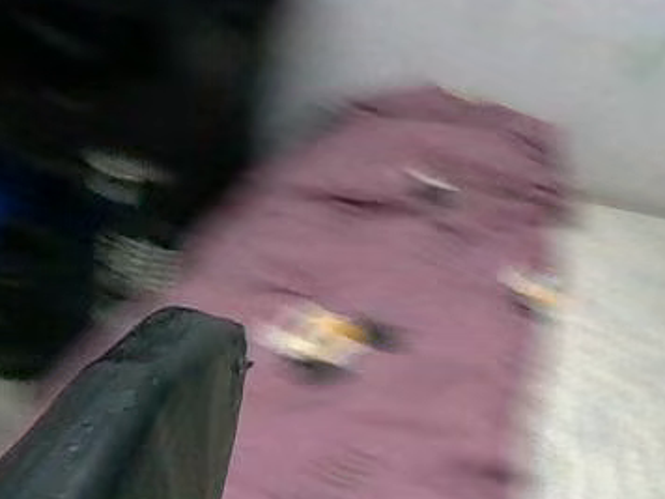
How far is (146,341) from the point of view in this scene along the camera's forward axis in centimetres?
8.6

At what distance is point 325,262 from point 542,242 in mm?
329

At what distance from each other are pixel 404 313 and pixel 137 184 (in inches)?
20.02

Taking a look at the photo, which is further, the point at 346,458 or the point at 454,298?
the point at 454,298

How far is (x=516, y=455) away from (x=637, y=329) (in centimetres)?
33.3

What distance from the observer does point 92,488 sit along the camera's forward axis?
0.064 meters

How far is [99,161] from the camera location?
116.6 centimetres

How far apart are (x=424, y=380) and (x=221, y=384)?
66.9cm

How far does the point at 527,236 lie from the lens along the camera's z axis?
105.8 centimetres

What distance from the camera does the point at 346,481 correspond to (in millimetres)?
608

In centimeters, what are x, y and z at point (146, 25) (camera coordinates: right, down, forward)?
(-23.2, -28.4, 102.3)

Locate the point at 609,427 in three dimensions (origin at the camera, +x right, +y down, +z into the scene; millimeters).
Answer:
(277, 178, 723)

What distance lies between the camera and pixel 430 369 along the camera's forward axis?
0.762 metres

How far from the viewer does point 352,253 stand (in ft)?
3.140

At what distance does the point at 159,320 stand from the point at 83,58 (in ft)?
3.453

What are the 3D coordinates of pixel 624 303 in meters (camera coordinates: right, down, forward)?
(0.385, 0.071, 0.959)

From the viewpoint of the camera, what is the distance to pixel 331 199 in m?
1.062

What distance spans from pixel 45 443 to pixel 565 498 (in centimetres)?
63.6

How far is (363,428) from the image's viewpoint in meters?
0.669
